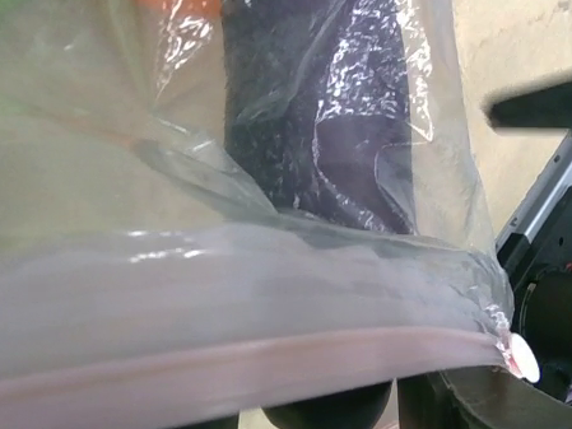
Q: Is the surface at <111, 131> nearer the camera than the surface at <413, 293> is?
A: No.
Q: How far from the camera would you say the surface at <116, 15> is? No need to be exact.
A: Roughly 8 inches.
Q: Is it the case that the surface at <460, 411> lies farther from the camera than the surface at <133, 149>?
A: No.
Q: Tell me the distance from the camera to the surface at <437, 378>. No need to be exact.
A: Roughly 3 inches.
